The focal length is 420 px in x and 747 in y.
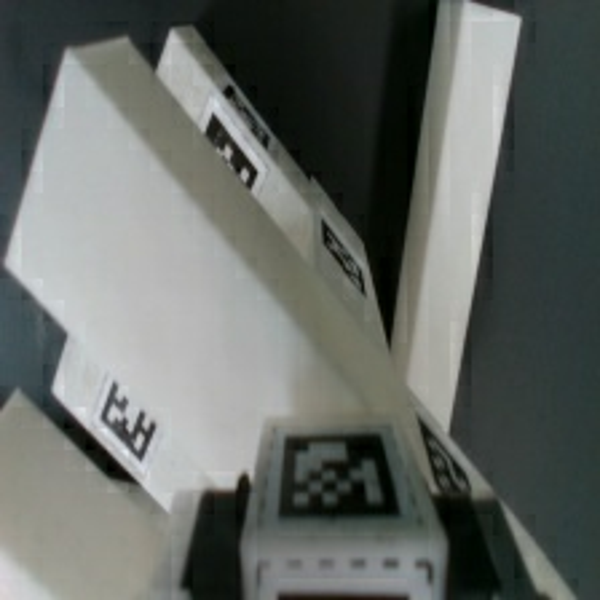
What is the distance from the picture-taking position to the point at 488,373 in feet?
0.665

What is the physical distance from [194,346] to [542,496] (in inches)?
7.79

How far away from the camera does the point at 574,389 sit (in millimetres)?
205

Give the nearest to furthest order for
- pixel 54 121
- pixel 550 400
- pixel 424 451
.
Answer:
pixel 54 121 < pixel 424 451 < pixel 550 400

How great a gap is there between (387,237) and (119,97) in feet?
0.418

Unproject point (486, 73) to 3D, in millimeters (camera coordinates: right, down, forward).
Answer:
(62, -43, 145)

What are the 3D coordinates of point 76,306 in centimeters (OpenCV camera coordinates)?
(-4.8, 0.1, 9.0)

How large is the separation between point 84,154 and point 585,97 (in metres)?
0.190

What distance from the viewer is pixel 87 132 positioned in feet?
0.272

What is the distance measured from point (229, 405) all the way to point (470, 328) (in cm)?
14.0

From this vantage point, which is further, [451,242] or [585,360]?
[585,360]

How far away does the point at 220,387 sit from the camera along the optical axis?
3.68 inches

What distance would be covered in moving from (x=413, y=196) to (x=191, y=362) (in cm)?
11.8

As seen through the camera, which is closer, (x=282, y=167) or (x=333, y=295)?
(x=333, y=295)

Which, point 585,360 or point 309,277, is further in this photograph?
point 585,360

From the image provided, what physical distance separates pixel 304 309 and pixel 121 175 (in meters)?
0.042

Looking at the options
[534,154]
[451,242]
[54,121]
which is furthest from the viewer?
[534,154]

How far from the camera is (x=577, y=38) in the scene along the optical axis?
0.174 m

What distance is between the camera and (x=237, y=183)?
0.365ft

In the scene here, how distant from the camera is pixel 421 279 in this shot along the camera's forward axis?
0.538ft

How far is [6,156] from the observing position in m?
0.182

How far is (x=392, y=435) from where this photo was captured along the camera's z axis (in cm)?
7.7

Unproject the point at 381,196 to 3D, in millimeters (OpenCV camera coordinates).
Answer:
(34, -24, 185)
